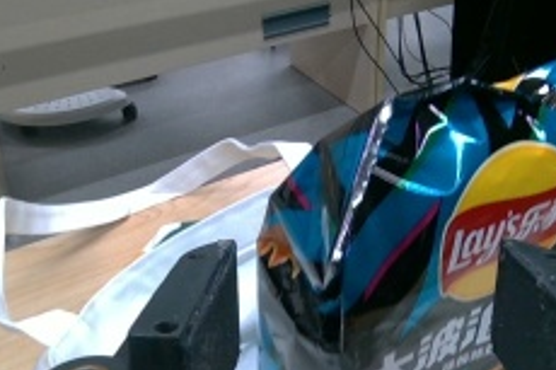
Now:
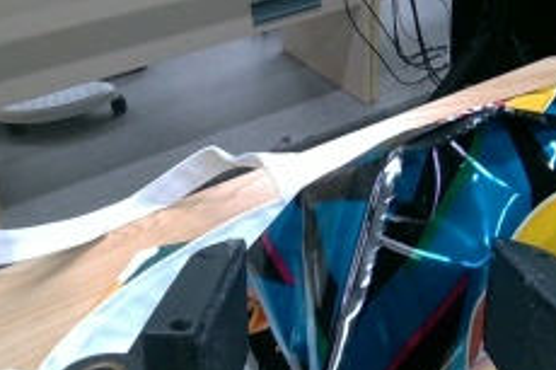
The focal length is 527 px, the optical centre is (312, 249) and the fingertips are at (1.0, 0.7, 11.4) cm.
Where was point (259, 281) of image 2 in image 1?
[284, 213]
